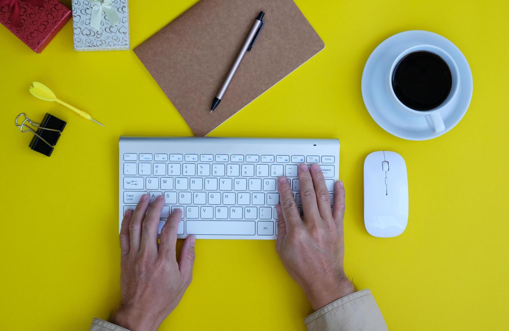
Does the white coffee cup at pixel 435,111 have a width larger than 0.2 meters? Nope.
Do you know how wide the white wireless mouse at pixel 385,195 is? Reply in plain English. 0.057 meters or so.
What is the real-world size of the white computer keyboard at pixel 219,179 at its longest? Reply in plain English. around 0.285 meters
